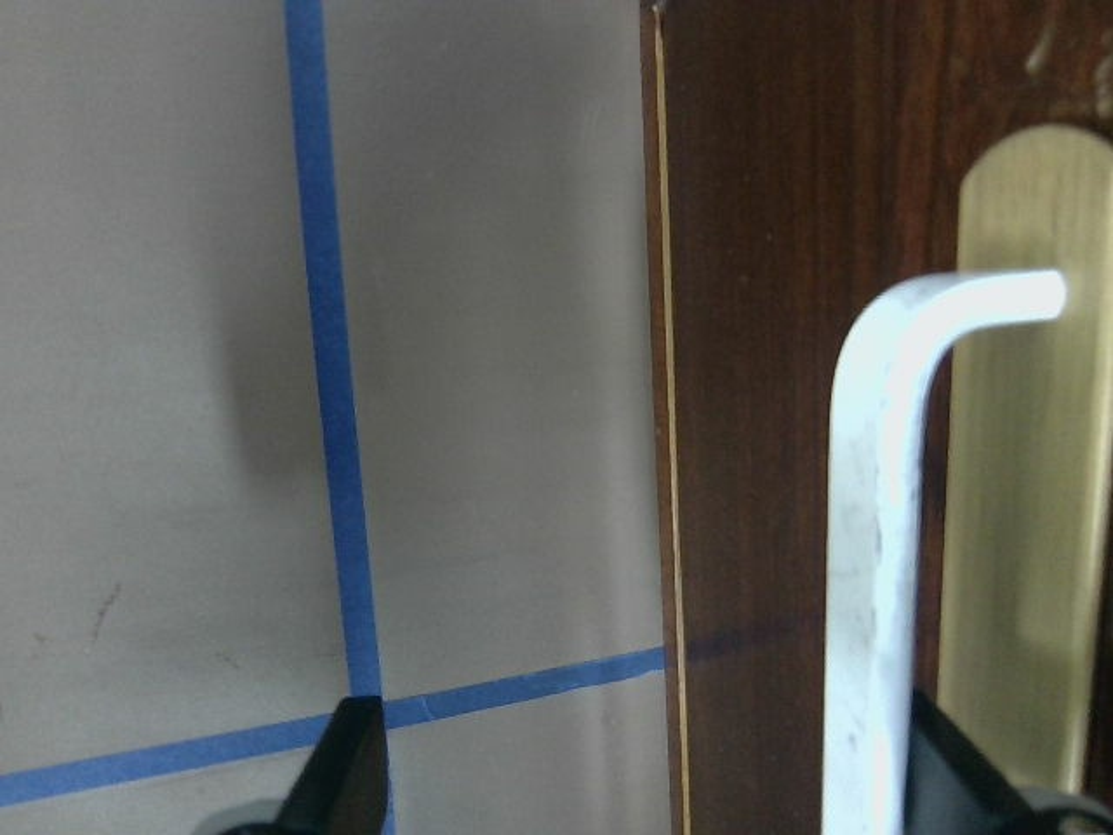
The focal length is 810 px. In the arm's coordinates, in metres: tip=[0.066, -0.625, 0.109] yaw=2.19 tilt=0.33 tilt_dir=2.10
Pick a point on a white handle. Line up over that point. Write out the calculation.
White handle: pixel (865, 576)
Where the gripper would land: (488, 548)
Error right in the picture: about 0.022 m
Error up in the picture: about 0.038 m, after correcting for the viewing angle (in raw pixels, the point is below the landing spot)
Picture right, in the arm's axes = (cos(yaw), sin(yaw)) = (cos(2.19), sin(2.19)) = (-0.580, 0.814)
Picture up, in the arm's axes = (-sin(yaw), cos(yaw)) = (-0.814, -0.580)
Move = error right * picture right + error up * picture up = 0.022 * (-0.580, 0.814) + 0.038 * (-0.814, -0.580) = (-0.044, -0.004) m
New position = tip + move = (0.066, -0.625) + (-0.044, -0.004) = (0.022, -0.629) m
Length of the move = sqrt((-0.044)^2 + (-0.004)^2) = 0.044 m
Already lined up (within 0.02 m)? 0.044 >= 0.02, so no
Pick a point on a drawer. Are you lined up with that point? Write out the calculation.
Drawer: pixel (783, 348)
Where the gripper would land: (488, 548)
Error right in the picture: about 0.056 m
Error up in the picture: about 0.068 m
Picture right, in the arm's axes = (cos(yaw), sin(yaw)) = (cos(2.19), sin(2.19)) = (-0.580, 0.814)
Picture up, in the arm's axes = (-sin(yaw), cos(yaw)) = (-0.814, -0.580)
Move = error right * picture right + error up * picture up = 0.056 * (-0.580, 0.814) + 0.068 * (-0.814, -0.580) = (-0.088, 0.006) m
New position = tip + move = (0.066, -0.625) + (-0.088, 0.006) = (-0.022, -0.619) m
Length of the move = sqrt((-0.088)^2 + 0.006^2) = 0.088 m
Lined up (within 0.02 m)? 0.088 >= 0.02, so no
